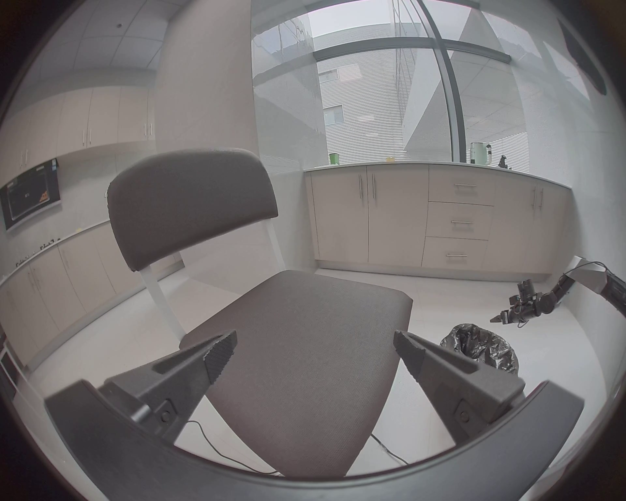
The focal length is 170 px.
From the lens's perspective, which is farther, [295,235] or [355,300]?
[295,235]

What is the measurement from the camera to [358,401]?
6.24 inches

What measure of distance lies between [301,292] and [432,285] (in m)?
1.067

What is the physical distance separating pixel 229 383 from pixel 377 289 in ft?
1.113

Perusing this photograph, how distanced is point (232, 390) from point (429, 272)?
51.79 inches

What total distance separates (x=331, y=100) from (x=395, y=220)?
1.360 m

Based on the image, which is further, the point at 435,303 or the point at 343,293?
the point at 435,303

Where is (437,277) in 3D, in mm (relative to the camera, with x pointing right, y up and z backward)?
(925, -195, -1061)

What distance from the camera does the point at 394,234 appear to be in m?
1.034

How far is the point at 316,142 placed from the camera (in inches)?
47.83

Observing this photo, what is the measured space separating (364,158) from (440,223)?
35.82 inches

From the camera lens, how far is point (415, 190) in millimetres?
877

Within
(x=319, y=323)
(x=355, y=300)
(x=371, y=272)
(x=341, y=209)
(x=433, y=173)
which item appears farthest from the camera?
(x=371, y=272)

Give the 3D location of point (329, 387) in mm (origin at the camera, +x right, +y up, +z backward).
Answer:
(23, -177, -181)

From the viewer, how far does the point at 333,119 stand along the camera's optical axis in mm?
1368

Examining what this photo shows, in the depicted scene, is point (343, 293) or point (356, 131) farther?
point (356, 131)

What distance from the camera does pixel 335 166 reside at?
1007 mm

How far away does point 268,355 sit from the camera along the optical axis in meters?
0.237

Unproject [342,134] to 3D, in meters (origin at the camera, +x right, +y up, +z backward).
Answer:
(0.292, 1.098, -1.389)

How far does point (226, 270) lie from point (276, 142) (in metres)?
0.877

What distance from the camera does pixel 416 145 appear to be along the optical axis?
3.822 feet

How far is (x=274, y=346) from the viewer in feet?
0.828

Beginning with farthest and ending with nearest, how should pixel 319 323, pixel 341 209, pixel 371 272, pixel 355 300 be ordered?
pixel 371 272, pixel 341 209, pixel 355 300, pixel 319 323
